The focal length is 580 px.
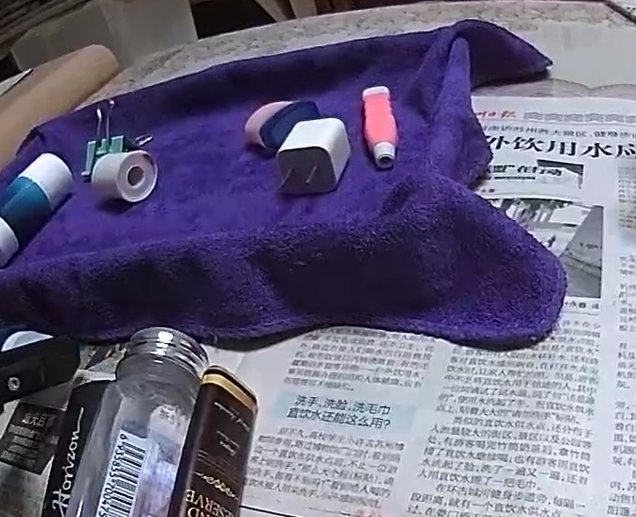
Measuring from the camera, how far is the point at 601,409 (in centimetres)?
15.1

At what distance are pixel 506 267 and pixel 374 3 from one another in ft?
6.761

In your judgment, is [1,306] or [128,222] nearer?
[1,306]

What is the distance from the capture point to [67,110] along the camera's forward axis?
587mm

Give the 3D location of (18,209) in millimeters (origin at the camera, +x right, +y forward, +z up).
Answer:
(-189, 333, 40)

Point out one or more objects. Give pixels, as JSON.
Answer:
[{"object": "clear bottle", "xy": [134, 456]}, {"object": "black box", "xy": [63, 480]}]

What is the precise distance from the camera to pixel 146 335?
0.189 meters

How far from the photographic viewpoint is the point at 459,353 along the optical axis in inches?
7.20

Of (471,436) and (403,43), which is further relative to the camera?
(403,43)

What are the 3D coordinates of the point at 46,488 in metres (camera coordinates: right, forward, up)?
(-0.098, 0.176, -0.071)

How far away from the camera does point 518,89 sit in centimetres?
33.0

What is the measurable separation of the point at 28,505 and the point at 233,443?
0.308 ft

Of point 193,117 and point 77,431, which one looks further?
point 193,117

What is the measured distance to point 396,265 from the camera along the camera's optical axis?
0.188 m

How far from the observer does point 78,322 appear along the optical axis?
0.239m

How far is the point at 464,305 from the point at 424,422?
0.148 feet

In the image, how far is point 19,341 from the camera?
0.219 m

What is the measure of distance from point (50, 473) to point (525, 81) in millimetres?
325
